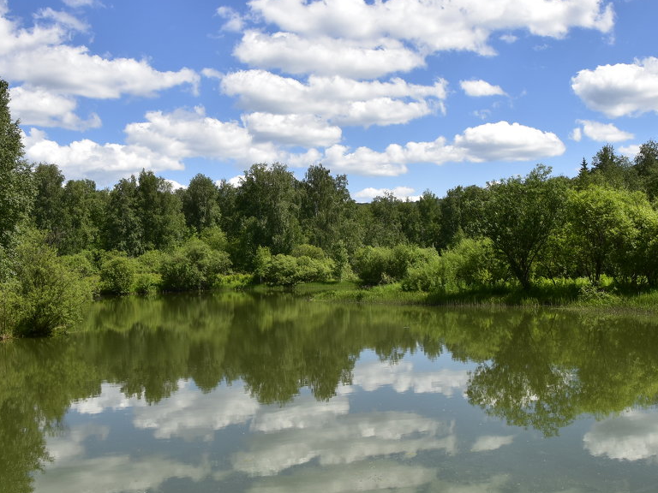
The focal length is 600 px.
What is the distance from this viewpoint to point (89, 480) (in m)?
7.90

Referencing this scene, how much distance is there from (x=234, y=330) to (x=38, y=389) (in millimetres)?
11798

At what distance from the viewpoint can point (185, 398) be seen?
41.5 ft

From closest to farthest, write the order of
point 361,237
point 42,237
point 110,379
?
point 110,379, point 42,237, point 361,237

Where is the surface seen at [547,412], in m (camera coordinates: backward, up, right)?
(-10.41, -2.95, 3.89)

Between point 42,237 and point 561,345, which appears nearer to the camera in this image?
point 561,345

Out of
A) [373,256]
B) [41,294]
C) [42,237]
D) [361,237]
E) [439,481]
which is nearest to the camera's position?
[439,481]

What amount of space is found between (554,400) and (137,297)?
47629 millimetres

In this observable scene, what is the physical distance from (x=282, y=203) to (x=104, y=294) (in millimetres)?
20856

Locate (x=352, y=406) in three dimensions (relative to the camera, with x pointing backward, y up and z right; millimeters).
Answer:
(-11455, -3079, 460)

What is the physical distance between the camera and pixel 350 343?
2049 cm

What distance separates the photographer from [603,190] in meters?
31.1

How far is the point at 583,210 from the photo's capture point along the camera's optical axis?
101 ft

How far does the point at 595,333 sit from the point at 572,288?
37.0ft

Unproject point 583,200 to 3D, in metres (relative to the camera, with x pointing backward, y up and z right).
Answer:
(-30.65, 2.37, 13.24)

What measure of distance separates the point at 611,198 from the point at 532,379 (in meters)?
20.4

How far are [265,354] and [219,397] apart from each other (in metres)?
5.85

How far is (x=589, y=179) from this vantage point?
5702cm

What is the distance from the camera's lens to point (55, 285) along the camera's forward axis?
74.4ft

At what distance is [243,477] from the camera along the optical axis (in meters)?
7.70

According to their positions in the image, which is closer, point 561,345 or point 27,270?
point 561,345

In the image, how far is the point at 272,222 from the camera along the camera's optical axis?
67.1m

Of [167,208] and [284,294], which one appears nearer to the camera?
[284,294]
